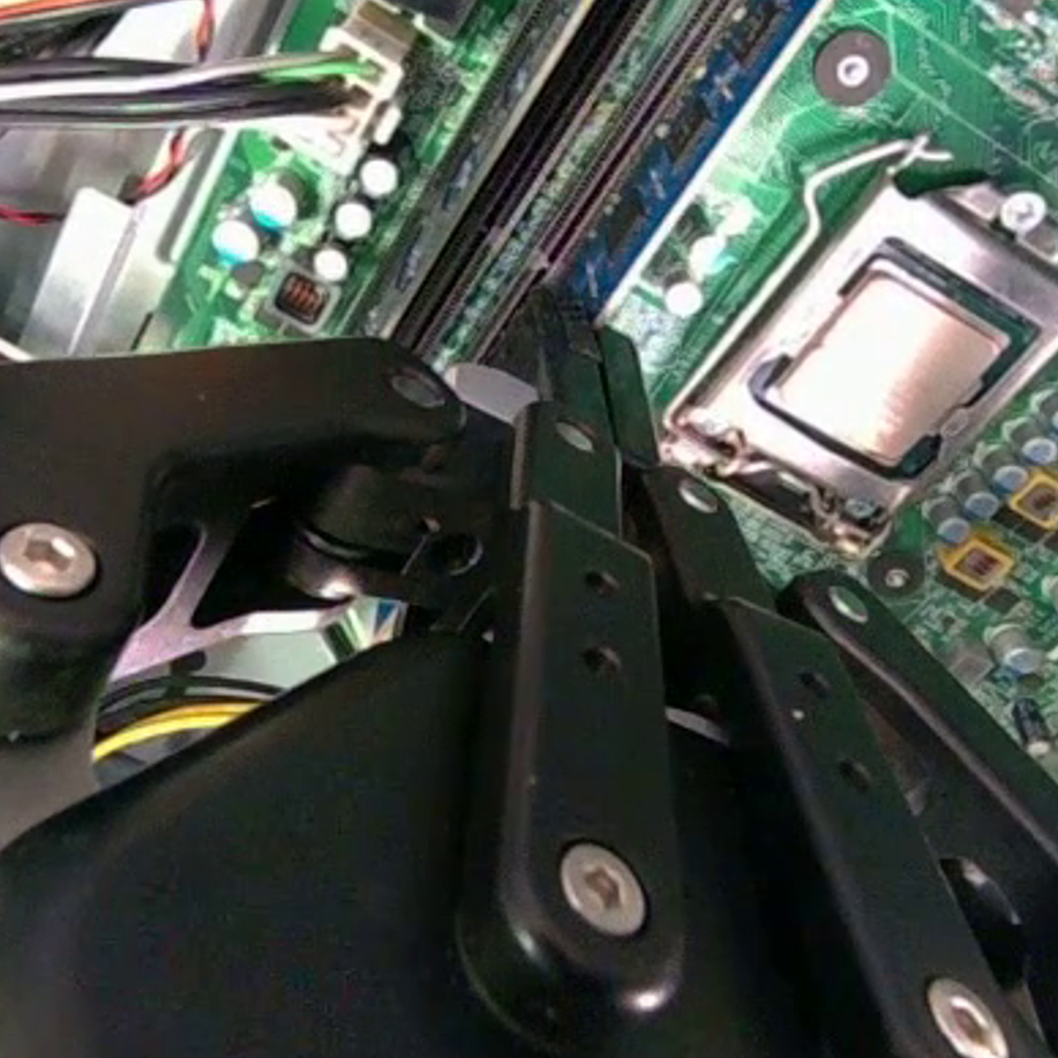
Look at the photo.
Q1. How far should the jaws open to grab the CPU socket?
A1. 6.5 cm

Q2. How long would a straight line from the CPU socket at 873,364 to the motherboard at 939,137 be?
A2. 4.0 cm

